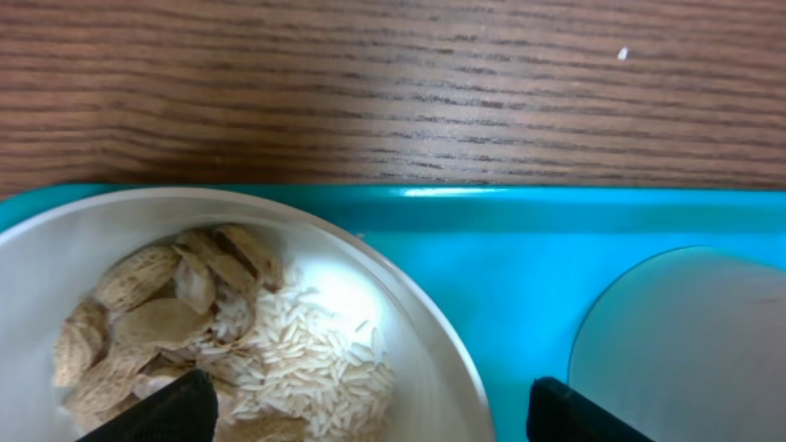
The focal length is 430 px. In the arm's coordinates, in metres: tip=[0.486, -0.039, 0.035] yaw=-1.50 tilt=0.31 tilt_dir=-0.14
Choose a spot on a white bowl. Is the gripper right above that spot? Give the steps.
White bowl: pixel (19, 284)
Going straight down, the gripper lands at: (363, 342)
Gap right in the image ≈ -0.072 m
Gap up in the image ≈ 0.024 m
Image right, in the arm's axes = (cos(yaw), sin(yaw)) = (cos(-1.50), sin(-1.50)) = (0.071, -0.997)
Image up, in the arm's axes = (-sin(yaw), cos(yaw)) = (0.997, 0.071)
Move = gap right · image right + gap up · image up = -0.072 · (0.071, -0.997) + 0.024 · (0.997, 0.071) = (0.019, 0.073) m
Goal = tip + move = (0.486, -0.039) + (0.019, 0.073) = (0.505, 0.034) m
Distance to move = √(0.019² + 0.073²) = 0.075 m
Lined up (within 0.02 m)? 0.075 ≥ 0.02, so no
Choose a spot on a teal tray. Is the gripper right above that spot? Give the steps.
Teal tray: pixel (512, 252)
Going straight down, the gripper lands at: (363, 342)
Gap right in the image ≈ 0.044 m
Gap up in the image ≈ 0.026 m
Image right, in the arm's axes = (cos(yaw), sin(yaw)) = (cos(-1.50), sin(-1.50)) = (0.071, -0.997)
Image up, in the arm's axes = (-sin(yaw), cos(yaw)) = (0.997, 0.071)
Move = gap right · image right + gap up · image up = 0.044 · (0.071, -0.997) + 0.026 · (0.997, 0.071) = (0.029, -0.042) m
Goal = tip + move = (0.486, -0.039) + (0.029, -0.042) = (0.515, -0.081) m
Distance to move = √(0.029² + (-0.042)²) = 0.051 m
Lined up (within 0.02 m)? 0.051 ≥ 0.02, so no
